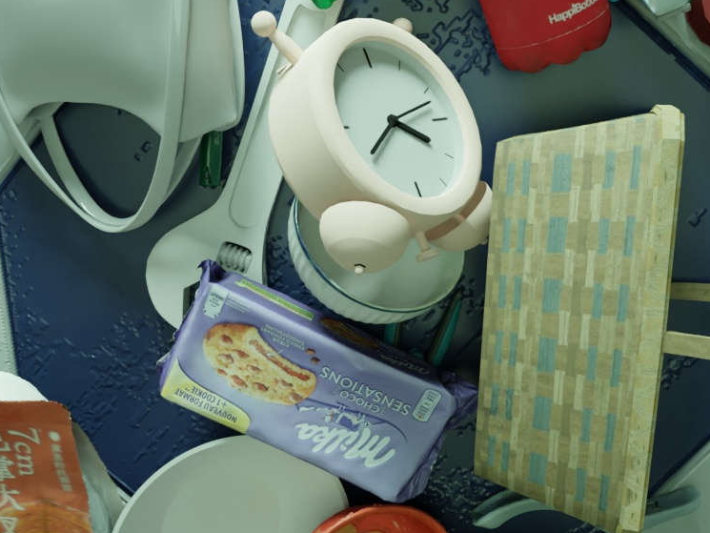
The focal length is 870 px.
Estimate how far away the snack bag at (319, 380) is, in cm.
59.0
